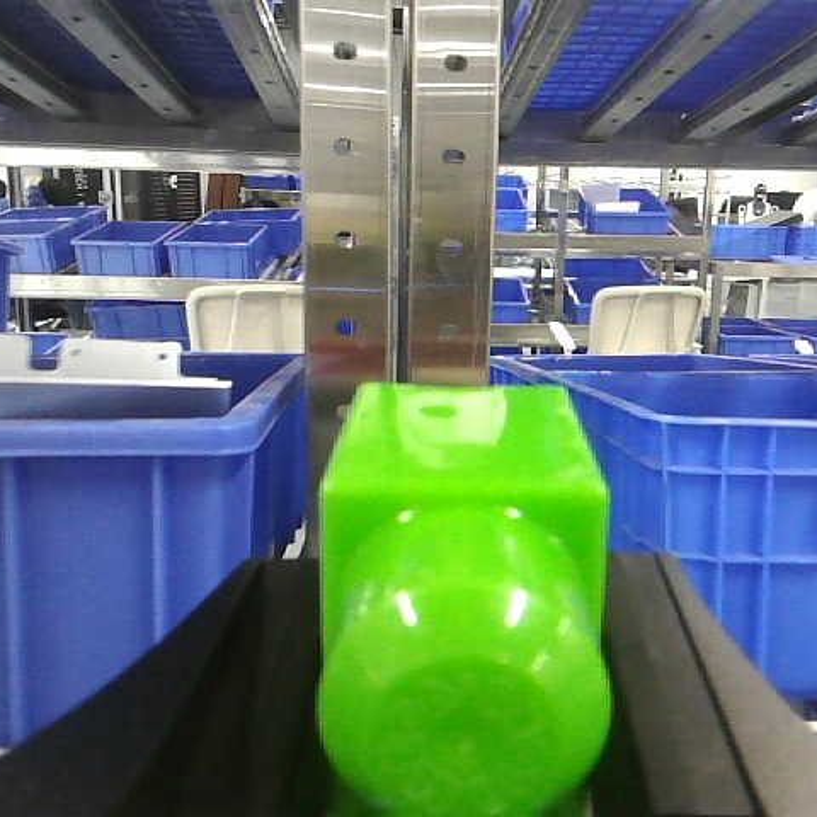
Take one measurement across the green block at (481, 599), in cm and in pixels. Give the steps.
Physical span ≈ 2.9 cm
Edge pixels: (322, 599), (603, 599)
Span in the image = 603 - 322 = 281 px
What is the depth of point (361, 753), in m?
0.077
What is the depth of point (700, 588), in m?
0.452
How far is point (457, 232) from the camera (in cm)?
43.5
